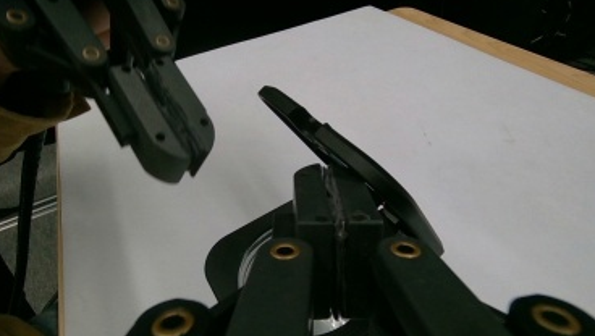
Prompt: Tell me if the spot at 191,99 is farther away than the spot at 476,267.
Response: no

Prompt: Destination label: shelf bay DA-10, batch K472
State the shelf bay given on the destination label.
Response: DA-10

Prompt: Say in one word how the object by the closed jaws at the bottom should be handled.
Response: Gently

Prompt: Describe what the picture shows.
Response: Two dark robot grippers with brass-coloured joints are over a pale work surface, with a black object that has a raised flap beside the lower one.

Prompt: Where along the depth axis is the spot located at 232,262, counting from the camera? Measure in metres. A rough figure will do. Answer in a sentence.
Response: I'd estimate 0.16 m.

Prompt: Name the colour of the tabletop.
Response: White

